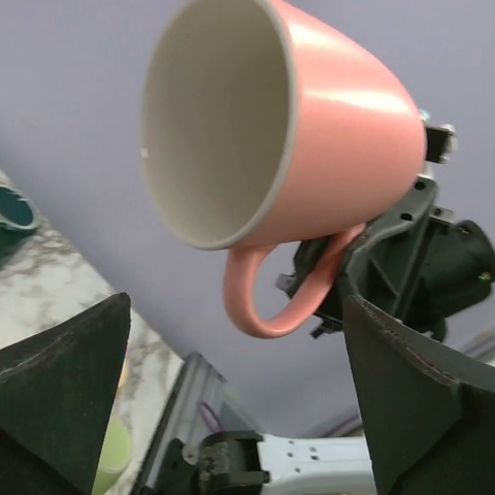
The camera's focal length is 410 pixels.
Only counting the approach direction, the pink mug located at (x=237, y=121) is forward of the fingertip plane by 7.4 cm.
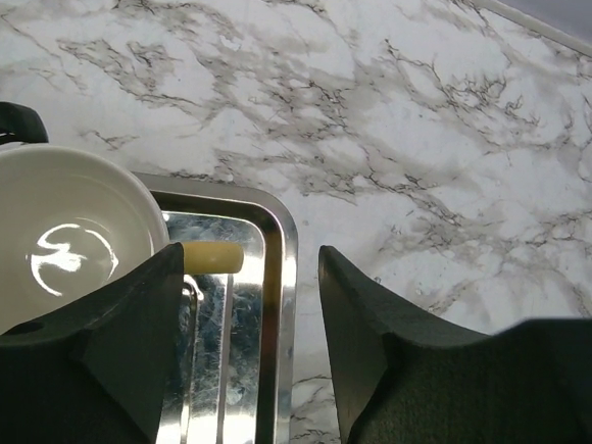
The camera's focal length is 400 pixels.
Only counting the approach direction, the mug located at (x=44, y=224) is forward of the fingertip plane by 1.3 cm.
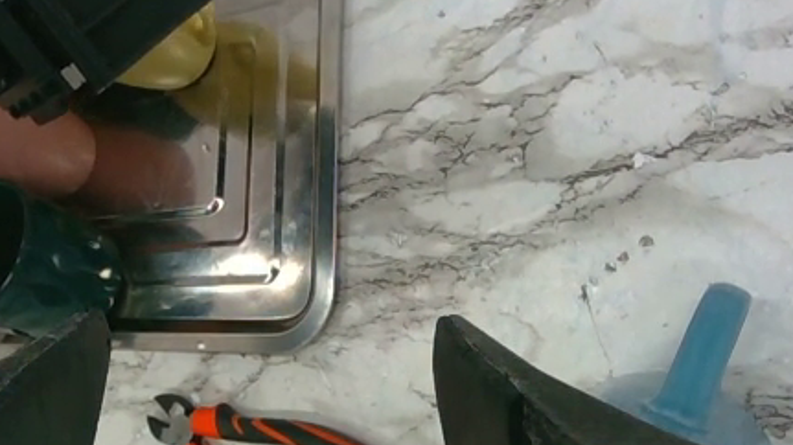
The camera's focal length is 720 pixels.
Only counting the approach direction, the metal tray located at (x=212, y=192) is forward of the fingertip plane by 23.6 cm.
